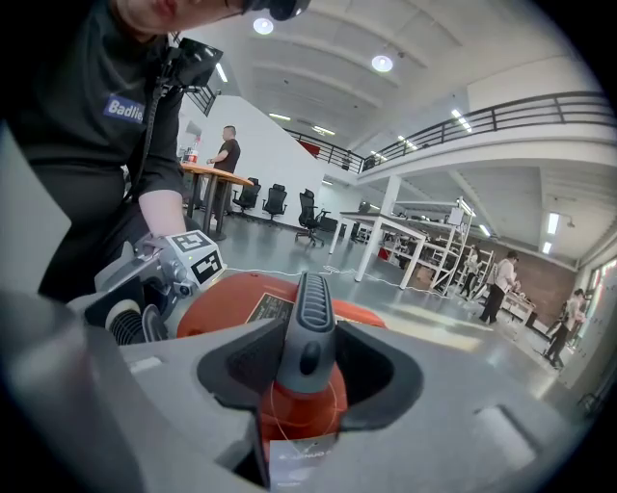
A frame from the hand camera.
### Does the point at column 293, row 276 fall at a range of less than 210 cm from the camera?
yes

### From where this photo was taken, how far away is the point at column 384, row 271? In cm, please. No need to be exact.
224 cm

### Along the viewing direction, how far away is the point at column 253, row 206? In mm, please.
3598 mm

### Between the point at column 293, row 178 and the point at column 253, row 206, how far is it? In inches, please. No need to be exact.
54 in

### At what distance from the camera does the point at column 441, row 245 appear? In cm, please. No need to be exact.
213 cm

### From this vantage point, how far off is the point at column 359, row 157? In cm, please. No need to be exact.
519 cm

